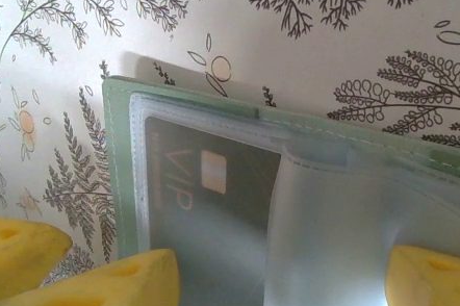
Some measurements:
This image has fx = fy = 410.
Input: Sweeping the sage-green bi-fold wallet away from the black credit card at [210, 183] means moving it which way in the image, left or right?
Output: Right.
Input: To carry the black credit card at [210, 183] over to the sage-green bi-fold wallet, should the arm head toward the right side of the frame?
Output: Yes.
